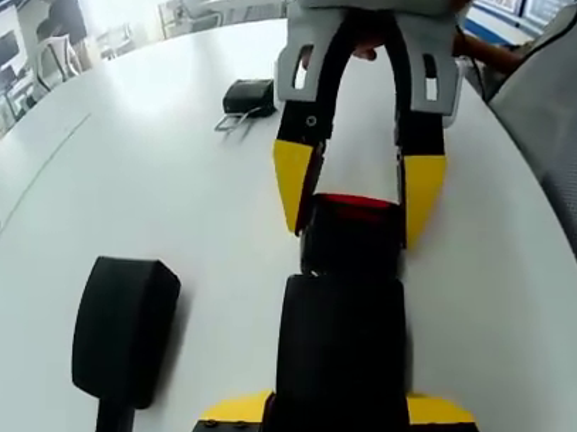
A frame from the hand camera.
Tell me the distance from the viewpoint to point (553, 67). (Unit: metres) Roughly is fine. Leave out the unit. 0.19
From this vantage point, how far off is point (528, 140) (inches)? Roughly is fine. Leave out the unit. 9
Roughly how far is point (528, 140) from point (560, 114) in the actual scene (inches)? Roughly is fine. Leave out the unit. 2
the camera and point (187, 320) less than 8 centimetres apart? No.
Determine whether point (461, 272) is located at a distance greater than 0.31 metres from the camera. No.
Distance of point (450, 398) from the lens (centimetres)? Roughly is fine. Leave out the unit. 10
